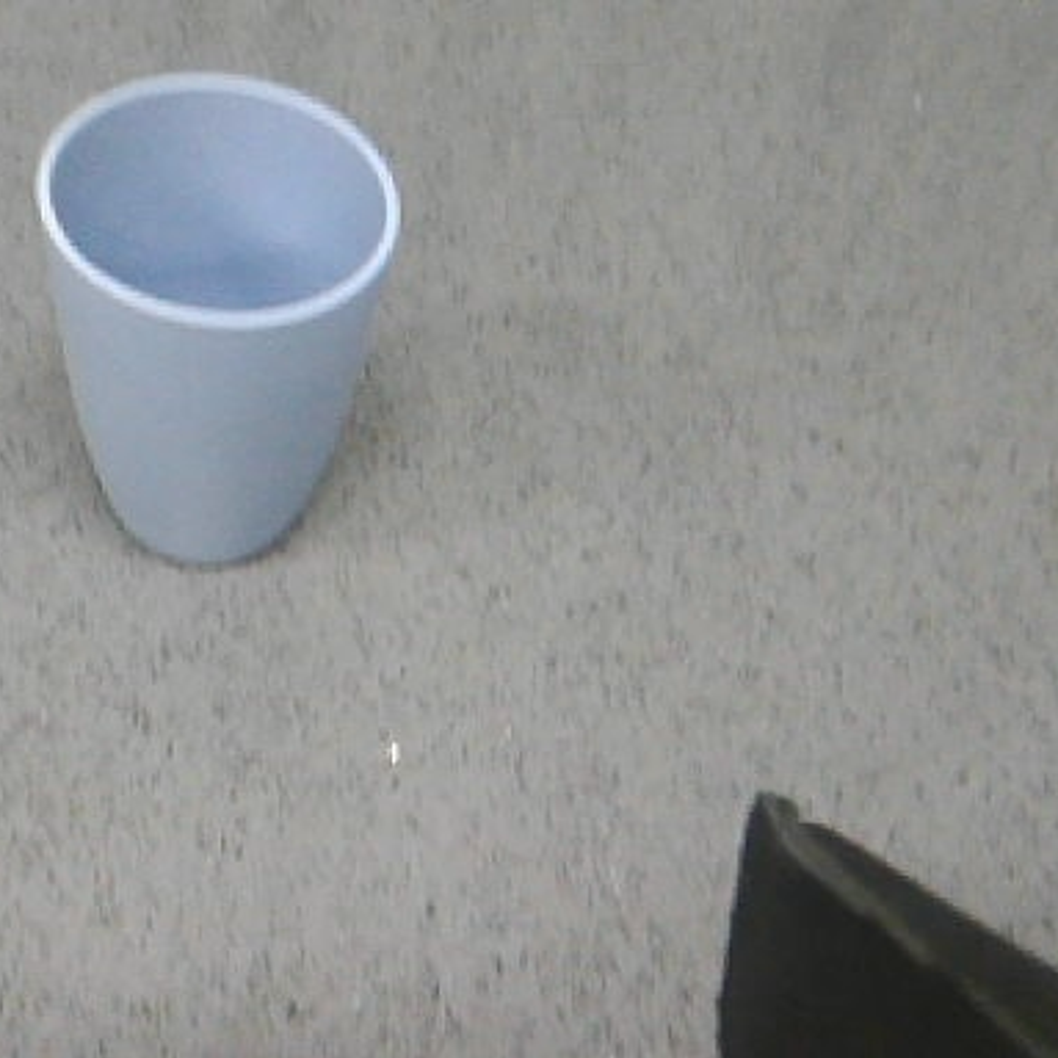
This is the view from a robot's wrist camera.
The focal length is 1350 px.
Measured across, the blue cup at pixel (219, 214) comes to 71 millimetres.
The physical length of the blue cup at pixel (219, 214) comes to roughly 117 millimetres.
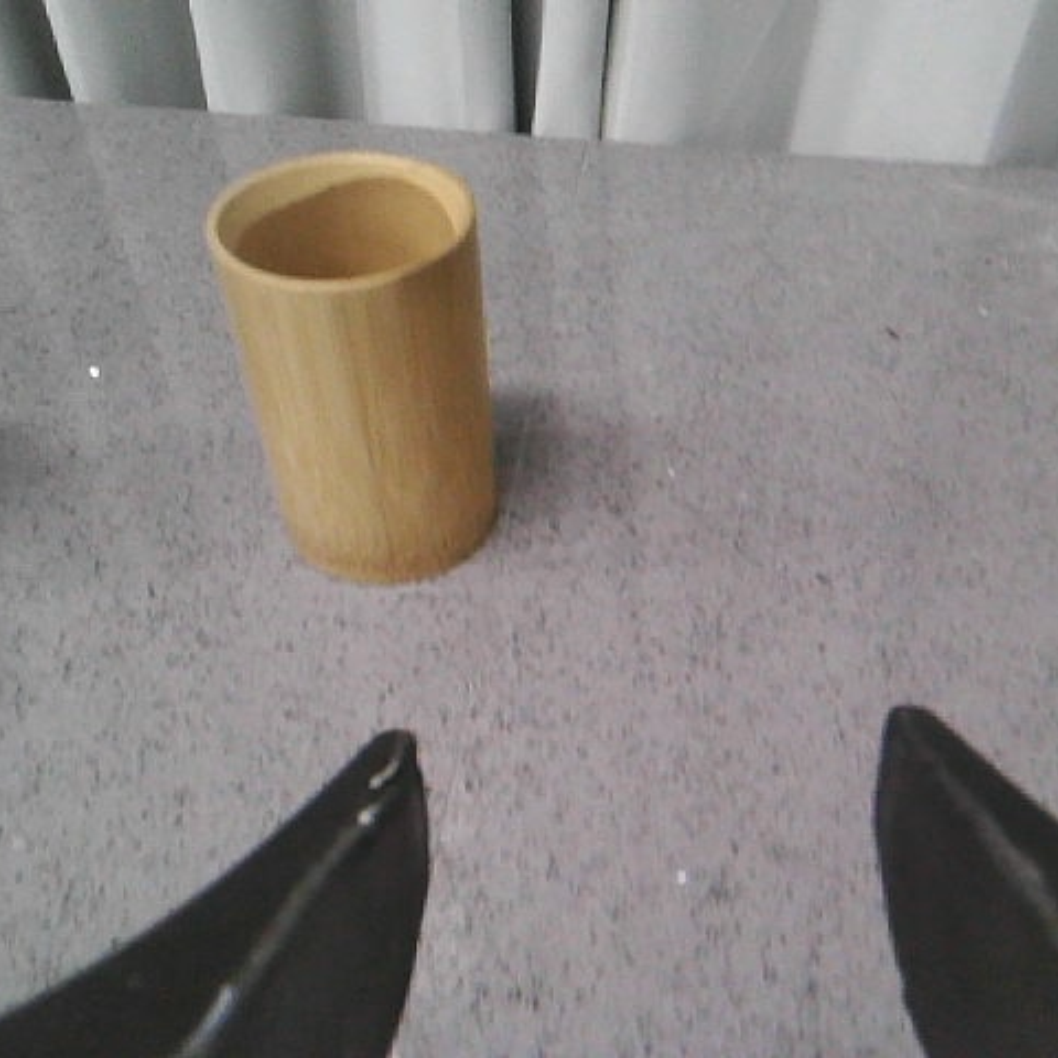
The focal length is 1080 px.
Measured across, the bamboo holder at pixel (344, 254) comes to 75 millimetres.
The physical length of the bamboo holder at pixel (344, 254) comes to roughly 144 millimetres.
